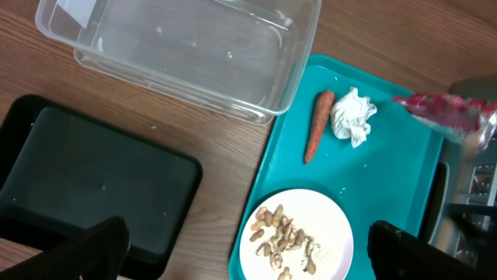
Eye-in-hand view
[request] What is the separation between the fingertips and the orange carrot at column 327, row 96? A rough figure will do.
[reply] That's about 355 millimeters.
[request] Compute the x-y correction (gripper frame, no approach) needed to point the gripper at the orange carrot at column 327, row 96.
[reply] The gripper should go 127 millimeters to the right and 44 millimeters down.
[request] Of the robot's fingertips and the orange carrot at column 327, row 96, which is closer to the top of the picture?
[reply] The orange carrot at column 327, row 96 is closer to the top edge than the robot's fingertips.
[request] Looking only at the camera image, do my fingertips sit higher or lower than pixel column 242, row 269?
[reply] The fingertips are higher in the camera image.
